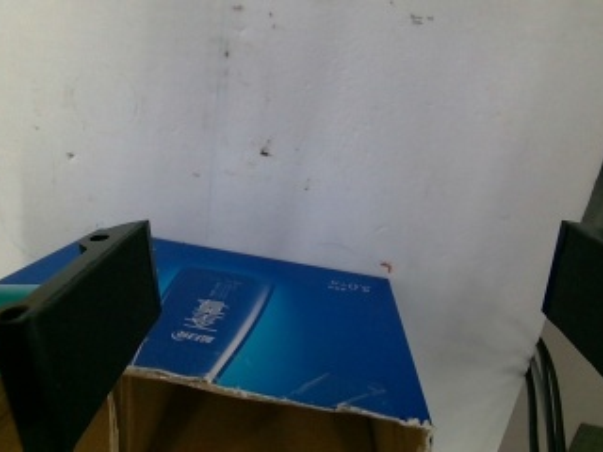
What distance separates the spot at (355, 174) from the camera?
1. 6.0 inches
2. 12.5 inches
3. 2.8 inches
2
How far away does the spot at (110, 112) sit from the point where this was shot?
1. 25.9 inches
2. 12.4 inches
2
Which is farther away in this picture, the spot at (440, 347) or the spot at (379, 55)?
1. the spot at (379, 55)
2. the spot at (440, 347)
2
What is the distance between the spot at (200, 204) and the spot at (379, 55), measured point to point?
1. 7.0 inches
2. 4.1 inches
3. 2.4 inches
1
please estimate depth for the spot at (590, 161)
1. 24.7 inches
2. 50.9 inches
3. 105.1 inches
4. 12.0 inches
4
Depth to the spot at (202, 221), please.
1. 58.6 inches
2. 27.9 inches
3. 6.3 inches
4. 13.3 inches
4
